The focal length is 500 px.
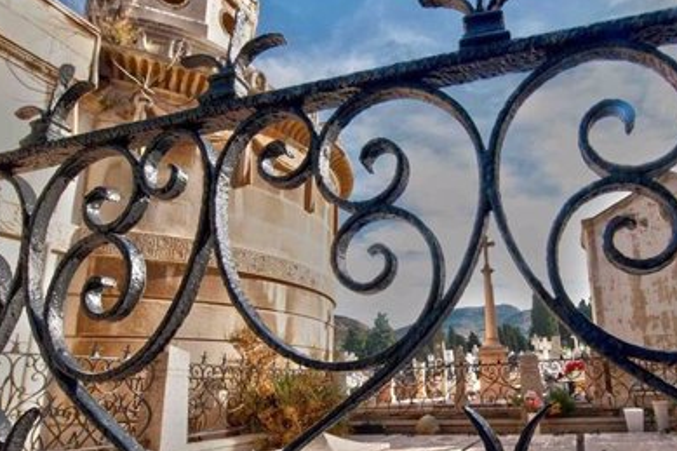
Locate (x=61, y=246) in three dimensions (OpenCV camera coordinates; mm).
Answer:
(-3533, 336, 7558)

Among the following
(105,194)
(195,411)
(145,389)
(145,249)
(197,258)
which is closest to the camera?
(197,258)

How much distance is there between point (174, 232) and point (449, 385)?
363 inches

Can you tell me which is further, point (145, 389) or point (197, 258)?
point (145, 389)

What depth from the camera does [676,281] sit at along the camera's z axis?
47.1ft

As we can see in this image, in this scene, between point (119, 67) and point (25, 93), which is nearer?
point (25, 93)

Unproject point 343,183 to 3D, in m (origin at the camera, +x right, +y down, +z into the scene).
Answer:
(0.35, -1.36, 17.69)

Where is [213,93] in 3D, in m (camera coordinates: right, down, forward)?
(-0.25, -0.27, 1.18)

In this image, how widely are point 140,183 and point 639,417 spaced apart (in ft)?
35.0

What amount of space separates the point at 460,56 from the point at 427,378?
14.3m

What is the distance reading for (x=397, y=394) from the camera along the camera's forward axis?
14.2 meters

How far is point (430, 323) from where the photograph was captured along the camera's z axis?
88cm

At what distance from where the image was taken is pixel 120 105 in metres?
13.1

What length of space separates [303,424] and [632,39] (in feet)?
30.1

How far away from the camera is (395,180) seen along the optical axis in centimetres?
96

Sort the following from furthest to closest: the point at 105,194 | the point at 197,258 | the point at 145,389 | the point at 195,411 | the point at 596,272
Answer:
the point at 596,272 > the point at 195,411 > the point at 145,389 > the point at 105,194 > the point at 197,258

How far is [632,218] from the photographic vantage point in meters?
0.85

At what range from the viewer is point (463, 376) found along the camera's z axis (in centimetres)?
1220

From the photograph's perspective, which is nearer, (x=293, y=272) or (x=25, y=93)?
(x=25, y=93)

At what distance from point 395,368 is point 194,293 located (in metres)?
0.42

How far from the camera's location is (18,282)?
48.1 inches

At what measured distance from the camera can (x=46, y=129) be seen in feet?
4.58

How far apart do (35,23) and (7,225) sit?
101 inches
